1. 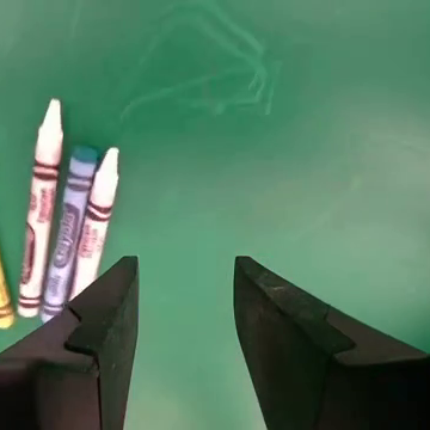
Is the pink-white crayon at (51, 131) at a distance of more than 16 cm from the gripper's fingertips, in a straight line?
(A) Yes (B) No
(B) No
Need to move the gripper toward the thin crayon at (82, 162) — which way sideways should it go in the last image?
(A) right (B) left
(B) left
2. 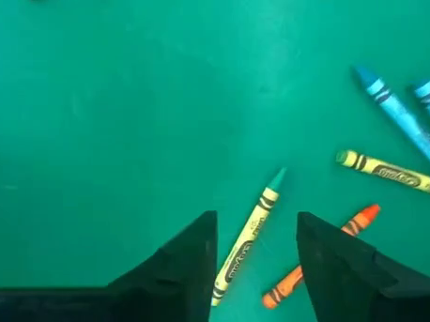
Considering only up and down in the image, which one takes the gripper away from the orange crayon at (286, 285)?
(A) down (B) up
(B) up
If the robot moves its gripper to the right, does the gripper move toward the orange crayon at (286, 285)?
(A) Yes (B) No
(A) Yes
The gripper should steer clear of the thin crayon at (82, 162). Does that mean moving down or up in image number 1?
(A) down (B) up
(A) down
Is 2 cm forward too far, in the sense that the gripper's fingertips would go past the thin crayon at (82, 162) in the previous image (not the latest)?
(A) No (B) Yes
(A) No
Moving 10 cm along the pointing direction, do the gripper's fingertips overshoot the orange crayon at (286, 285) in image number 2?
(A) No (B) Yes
(B) Yes
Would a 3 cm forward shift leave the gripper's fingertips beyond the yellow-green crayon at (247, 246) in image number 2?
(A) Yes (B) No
(B) No
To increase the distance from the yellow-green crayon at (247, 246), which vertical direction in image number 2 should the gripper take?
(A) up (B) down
(A) up
